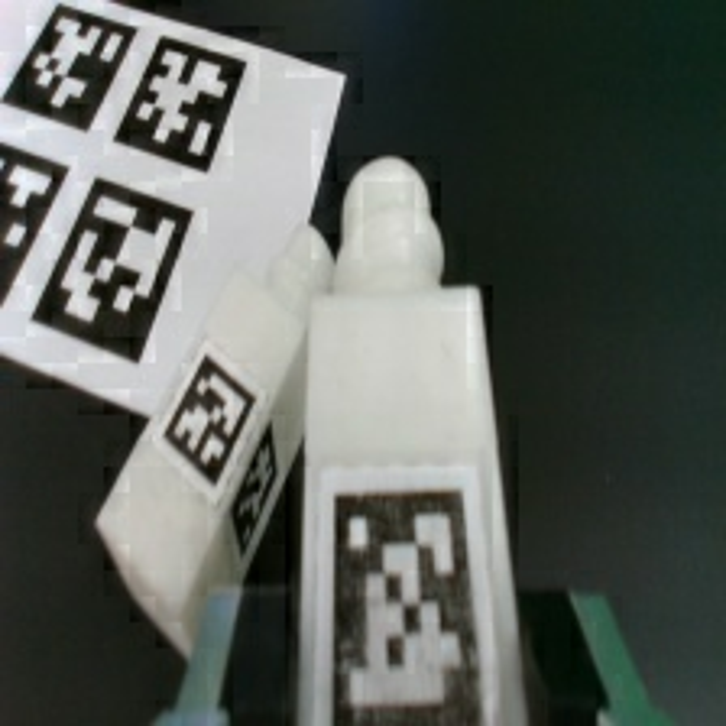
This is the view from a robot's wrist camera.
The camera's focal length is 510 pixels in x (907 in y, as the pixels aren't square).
When the surface at (523, 124) and the surface at (215, 296) are compared by distance to the camera, the closer is the surface at (215, 296).
When the surface at (568, 40) and the surface at (607, 387) are compared by distance to the camera, the closer is the surface at (607, 387).
When the surface at (299, 270) and the surface at (568, 260) are compared by distance to the camera, the closer is the surface at (299, 270).
The camera sees the surface at (594, 319) at a depth of 20.5 centimetres.
Measured point to point, the surface at (607, 387) and the surface at (215, 296) are 15.3 centimetres apart.
